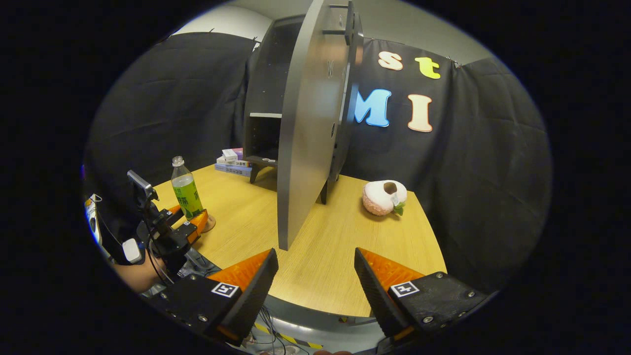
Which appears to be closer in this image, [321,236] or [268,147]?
[321,236]

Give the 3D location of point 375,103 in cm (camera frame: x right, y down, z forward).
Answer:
(33.4, -50.3, 74.9)

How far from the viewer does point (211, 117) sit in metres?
0.813

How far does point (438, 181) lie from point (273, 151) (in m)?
0.889

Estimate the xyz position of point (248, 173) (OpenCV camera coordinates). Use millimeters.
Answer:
(-307, -41, 665)

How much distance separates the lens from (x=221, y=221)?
1.294 ft

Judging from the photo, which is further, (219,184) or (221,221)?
(219,184)

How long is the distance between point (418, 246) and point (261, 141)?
0.711 metres

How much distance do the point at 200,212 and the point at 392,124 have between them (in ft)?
3.133

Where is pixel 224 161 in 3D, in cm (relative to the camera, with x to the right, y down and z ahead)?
(-44.2, -10.5, 65.9)

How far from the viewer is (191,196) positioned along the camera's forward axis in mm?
290

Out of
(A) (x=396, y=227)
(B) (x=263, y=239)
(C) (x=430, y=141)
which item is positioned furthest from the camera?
(C) (x=430, y=141)

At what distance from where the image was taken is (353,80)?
1.317 feet

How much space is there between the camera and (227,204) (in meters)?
0.471

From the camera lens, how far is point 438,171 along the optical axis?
0.696 m

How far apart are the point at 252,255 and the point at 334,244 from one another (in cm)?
21.3

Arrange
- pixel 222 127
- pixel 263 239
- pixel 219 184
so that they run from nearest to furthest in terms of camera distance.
pixel 263 239, pixel 219 184, pixel 222 127

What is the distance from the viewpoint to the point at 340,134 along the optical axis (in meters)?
0.448

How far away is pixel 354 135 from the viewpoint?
0.839m

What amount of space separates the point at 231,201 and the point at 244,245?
22.0 centimetres

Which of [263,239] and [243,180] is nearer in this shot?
[263,239]

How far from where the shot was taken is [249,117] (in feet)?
1.614

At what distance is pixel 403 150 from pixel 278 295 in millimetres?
899
